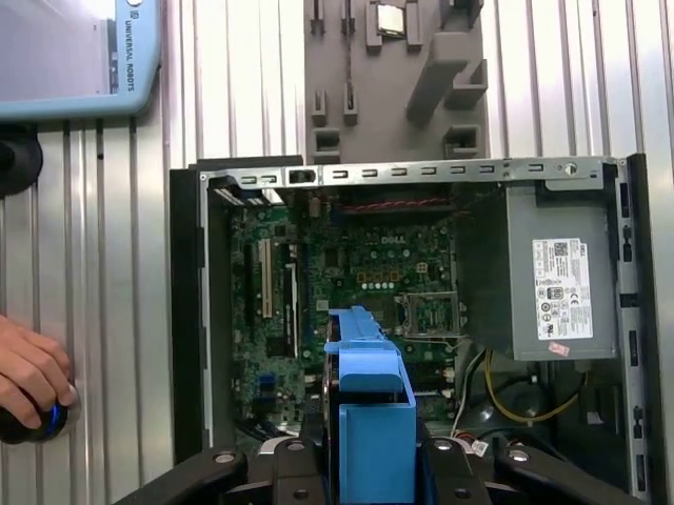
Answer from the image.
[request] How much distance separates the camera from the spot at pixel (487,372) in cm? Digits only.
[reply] 43.2
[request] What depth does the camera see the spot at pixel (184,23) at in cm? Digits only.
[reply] 50.0
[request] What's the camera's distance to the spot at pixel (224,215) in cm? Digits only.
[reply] 42.9
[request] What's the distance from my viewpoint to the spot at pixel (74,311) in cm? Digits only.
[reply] 48.5
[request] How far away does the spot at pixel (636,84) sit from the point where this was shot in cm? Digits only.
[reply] 49.0
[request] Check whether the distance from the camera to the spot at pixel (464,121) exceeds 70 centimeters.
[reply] no
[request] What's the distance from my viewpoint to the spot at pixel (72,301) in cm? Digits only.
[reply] 48.6
